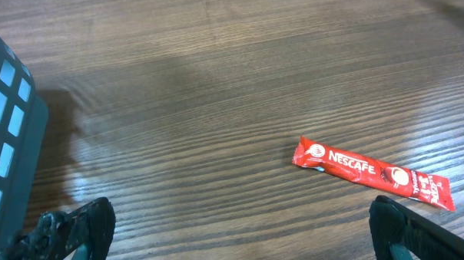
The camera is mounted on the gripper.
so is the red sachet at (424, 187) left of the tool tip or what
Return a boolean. False
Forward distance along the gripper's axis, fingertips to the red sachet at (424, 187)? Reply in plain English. Depth-wise, along the approach, the red sachet at (424, 187) lies in front of the fingers by 11.7 centimetres.
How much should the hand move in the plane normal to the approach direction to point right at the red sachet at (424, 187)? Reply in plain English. The in-plane displacement from the gripper axis to the red sachet at (424, 187) amounts to 17.6 centimetres right and 9.0 centimetres down.
